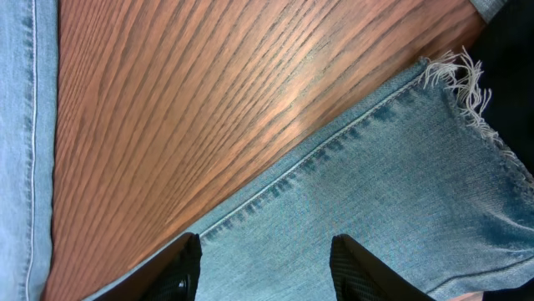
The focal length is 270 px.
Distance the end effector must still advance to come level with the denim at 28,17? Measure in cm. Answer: About 17.1 cm along the axis.
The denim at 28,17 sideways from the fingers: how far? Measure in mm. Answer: Just about 194 mm to the left.
